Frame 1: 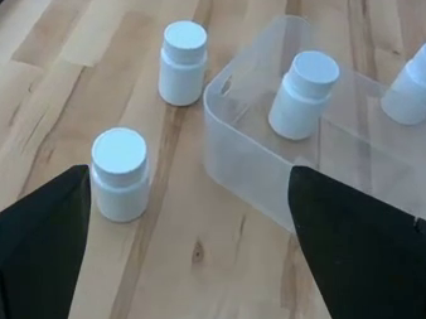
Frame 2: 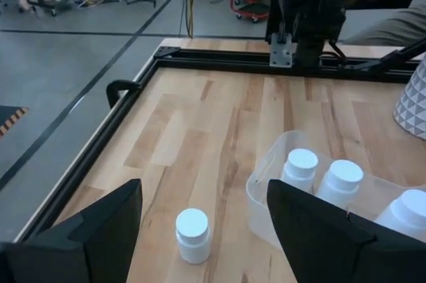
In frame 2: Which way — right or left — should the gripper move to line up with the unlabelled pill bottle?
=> right
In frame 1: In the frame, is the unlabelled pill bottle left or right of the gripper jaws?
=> left
